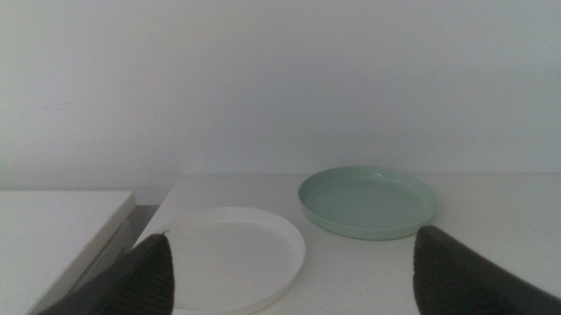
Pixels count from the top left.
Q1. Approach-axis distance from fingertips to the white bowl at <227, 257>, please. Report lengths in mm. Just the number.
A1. 296

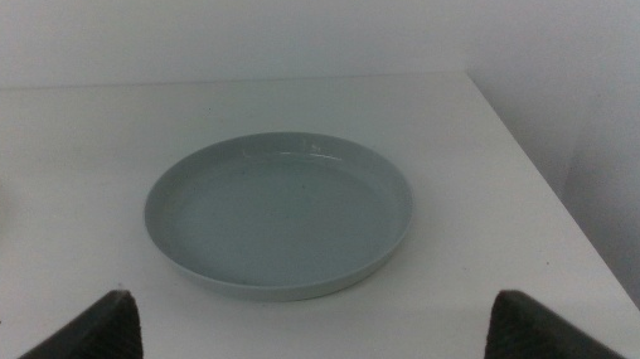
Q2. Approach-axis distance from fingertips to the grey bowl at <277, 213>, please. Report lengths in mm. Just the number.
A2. 272

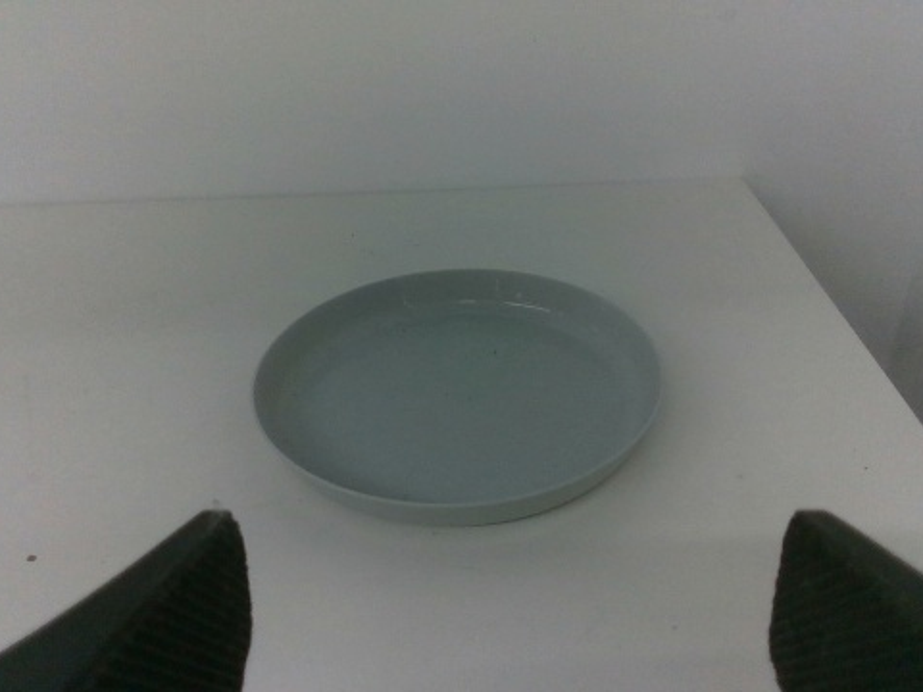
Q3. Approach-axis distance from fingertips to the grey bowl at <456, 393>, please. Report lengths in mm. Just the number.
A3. 273

